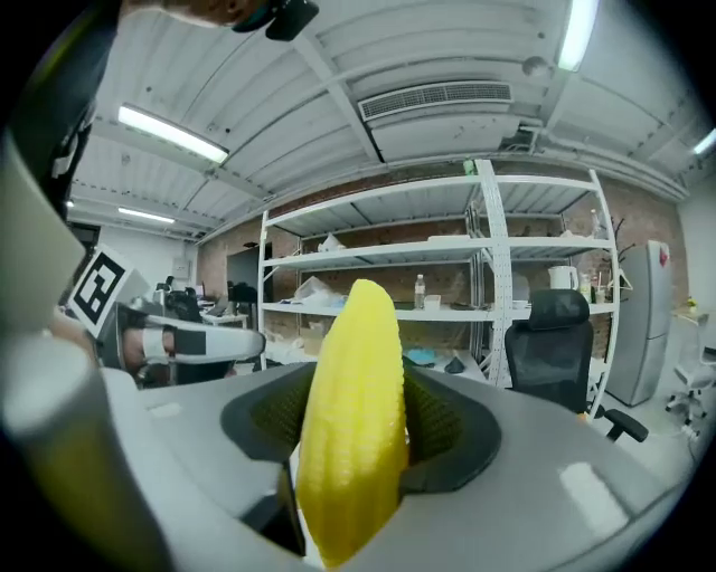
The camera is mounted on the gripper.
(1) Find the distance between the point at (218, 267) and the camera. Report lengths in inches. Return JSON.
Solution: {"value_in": 127.3}
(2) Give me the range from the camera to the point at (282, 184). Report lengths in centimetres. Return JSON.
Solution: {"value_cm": 237.5}
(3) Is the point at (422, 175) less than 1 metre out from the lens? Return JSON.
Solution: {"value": false}
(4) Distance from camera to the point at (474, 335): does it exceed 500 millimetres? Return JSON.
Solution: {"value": true}
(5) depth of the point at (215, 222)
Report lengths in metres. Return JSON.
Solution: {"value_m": 3.221}
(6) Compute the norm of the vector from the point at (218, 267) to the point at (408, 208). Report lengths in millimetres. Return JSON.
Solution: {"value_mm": 4157}
